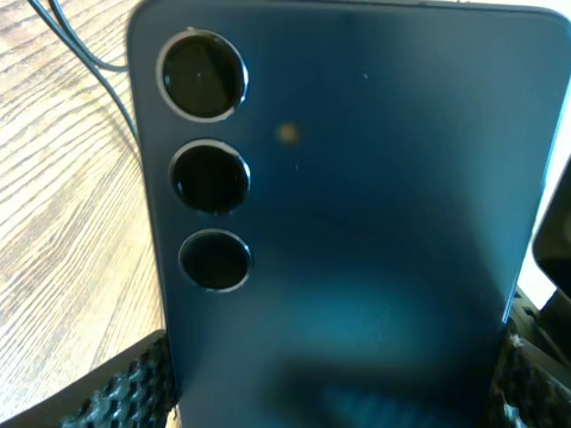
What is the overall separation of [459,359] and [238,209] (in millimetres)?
60

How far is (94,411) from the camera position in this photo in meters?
0.069

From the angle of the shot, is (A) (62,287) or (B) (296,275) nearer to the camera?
(B) (296,275)

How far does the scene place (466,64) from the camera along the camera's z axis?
63 mm

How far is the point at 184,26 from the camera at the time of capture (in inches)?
2.56

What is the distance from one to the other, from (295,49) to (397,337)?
2.46 inches

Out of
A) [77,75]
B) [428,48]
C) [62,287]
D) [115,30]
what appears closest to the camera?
[428,48]

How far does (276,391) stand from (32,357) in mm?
227

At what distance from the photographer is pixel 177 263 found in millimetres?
81

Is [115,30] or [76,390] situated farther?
[115,30]

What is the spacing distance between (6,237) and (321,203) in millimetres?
234

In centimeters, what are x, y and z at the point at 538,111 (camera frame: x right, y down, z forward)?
(4.5, -1.8, 6.5)

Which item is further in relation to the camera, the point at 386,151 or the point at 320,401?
the point at 320,401

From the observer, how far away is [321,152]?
0.232ft

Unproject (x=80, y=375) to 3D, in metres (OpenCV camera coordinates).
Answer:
(-0.148, 0.117, 0.293)

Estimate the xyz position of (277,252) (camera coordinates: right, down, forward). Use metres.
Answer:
(-0.001, 0.008, 0.078)

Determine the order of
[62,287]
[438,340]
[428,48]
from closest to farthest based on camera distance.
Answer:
[428,48], [438,340], [62,287]

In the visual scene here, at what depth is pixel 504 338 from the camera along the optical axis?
8.2 cm

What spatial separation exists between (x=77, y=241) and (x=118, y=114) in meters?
0.121

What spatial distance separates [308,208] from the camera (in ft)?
0.245

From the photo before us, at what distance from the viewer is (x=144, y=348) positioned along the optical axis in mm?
86

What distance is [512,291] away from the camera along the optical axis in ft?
0.257

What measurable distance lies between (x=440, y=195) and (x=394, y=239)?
0.012 meters
